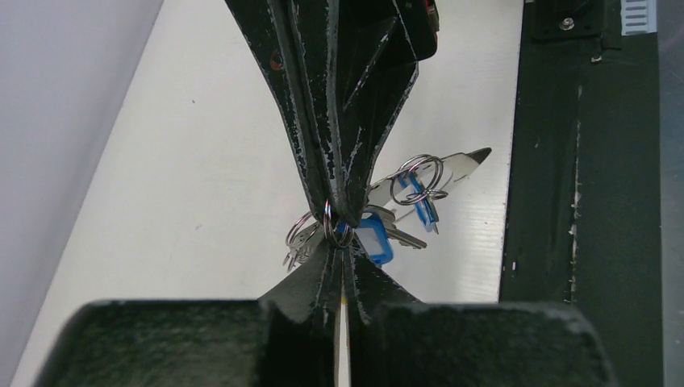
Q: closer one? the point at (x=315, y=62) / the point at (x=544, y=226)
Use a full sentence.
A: Of the two, the point at (x=315, y=62) and the point at (x=544, y=226), the one nearest the camera is the point at (x=315, y=62).
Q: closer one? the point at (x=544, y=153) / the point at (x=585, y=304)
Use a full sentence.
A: Of the two, the point at (x=544, y=153) and the point at (x=585, y=304), the one nearest the camera is the point at (x=585, y=304).
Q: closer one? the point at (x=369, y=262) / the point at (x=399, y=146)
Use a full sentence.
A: Of the two, the point at (x=369, y=262) and the point at (x=399, y=146), the one nearest the camera is the point at (x=369, y=262).
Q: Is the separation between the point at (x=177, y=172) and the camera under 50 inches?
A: yes
